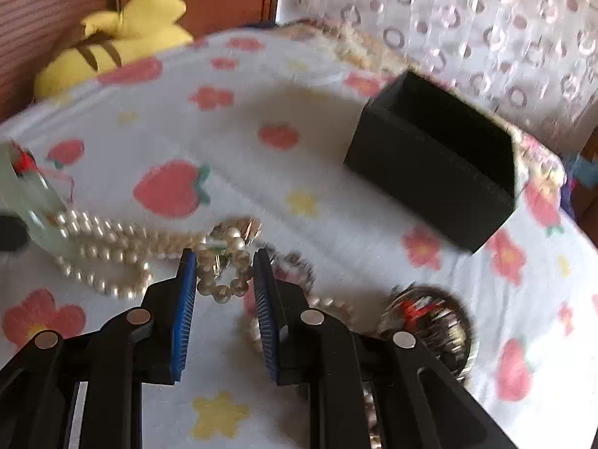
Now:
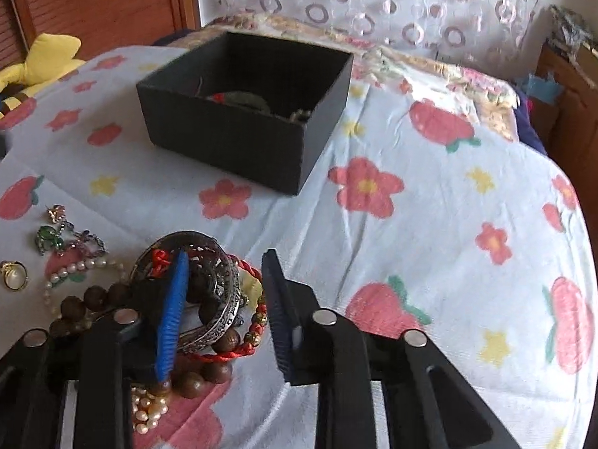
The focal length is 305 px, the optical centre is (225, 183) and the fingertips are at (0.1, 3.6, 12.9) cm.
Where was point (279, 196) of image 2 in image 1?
[460, 253]
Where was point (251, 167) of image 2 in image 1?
[448, 223]
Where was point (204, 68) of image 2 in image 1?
[395, 104]
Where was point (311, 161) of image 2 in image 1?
[493, 230]
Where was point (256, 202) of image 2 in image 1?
[445, 256]
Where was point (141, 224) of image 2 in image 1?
[356, 261]
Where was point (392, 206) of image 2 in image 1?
[521, 277]
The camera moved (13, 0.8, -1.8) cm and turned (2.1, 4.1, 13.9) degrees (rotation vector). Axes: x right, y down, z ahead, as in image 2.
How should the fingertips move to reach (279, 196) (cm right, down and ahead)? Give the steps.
Match in image 1: (460, 253)
Lens distortion: too large to triangulate
Depth ≈ 19.6 cm
Right of the camera = (x - centre x) · depth / focal length = (279 - 225) · 19.6 / 305 = 3.5 cm
Down from the camera = (y - centre y) · depth / focal length = (196 - 183) · 19.6 / 305 = 0.8 cm
Offset = (right, down, depth) - fingertips = (3.5, 0.8, 19.6) - (0.1, 3.6, 12.9) = (3.4, -2.8, 6.7) cm
Between the fingers? no
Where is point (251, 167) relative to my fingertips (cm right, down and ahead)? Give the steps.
Match in image 1: (448, 223)
Lens distortion: too large to triangulate
Depth ≈ 19.7 cm
Right of the camera = (x - centre x) · depth / focal length = (251 - 225) · 19.7 / 305 = 1.7 cm
Down from the camera = (y - centre y) · depth / focal length = (167 - 183) · 19.7 / 305 = -1.0 cm
Offset = (right, down, depth) - fingertips = (1.7, -1.0, 19.7) - (0.1, 3.6, 12.9) = (1.6, -4.6, 6.8) cm
Between the fingers? no
